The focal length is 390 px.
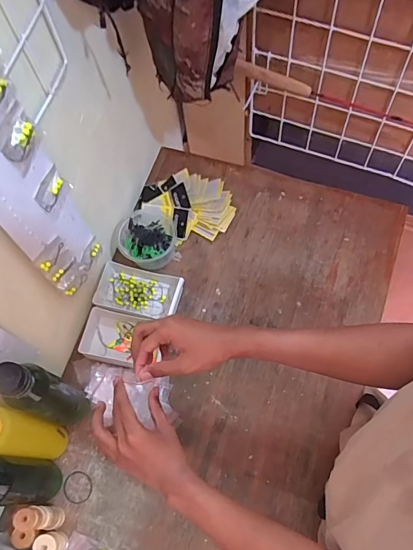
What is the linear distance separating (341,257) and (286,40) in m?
0.338

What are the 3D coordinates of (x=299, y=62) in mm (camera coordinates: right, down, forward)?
(155, -311, 732)

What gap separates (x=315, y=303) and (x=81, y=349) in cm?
41.0

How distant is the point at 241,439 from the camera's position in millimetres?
578

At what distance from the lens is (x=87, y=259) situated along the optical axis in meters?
0.631

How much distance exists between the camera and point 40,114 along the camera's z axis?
1.771ft

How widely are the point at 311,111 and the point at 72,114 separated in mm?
413

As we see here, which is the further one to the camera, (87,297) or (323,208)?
(323,208)

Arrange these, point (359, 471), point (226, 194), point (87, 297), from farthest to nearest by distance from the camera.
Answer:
point (226, 194) → point (87, 297) → point (359, 471)

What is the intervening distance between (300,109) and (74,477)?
74.1cm

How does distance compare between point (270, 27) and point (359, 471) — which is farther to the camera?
point (270, 27)

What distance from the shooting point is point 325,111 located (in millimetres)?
772

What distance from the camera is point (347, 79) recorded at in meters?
0.716

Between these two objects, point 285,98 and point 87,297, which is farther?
point 285,98

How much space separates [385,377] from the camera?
1.341ft

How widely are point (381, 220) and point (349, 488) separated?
1.824 feet

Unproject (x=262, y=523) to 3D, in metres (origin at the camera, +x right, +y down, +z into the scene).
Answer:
(0.061, 0.271, 0.359)

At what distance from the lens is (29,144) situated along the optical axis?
0.475 meters

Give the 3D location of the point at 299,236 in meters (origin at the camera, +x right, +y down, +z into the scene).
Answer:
(0.178, -0.052, 0.760)

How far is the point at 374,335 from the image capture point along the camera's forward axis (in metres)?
0.416

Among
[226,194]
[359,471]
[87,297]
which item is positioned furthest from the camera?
[226,194]

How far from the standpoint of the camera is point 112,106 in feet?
2.278

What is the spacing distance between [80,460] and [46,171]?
0.410 meters
